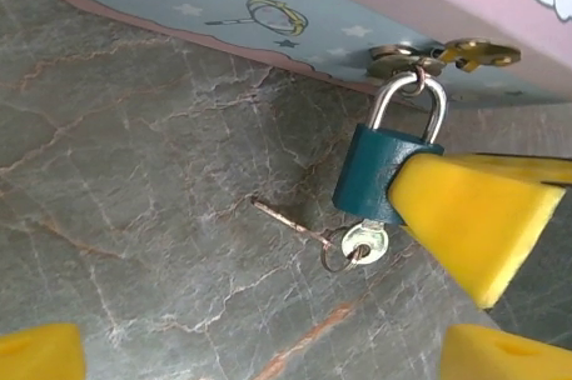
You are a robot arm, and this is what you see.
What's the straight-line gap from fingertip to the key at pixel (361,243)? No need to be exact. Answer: About 6 cm.
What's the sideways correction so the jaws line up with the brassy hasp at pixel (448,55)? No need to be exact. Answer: 4 cm to the right, approximately.
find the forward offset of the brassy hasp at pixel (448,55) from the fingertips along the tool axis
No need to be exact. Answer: 5 cm or so.
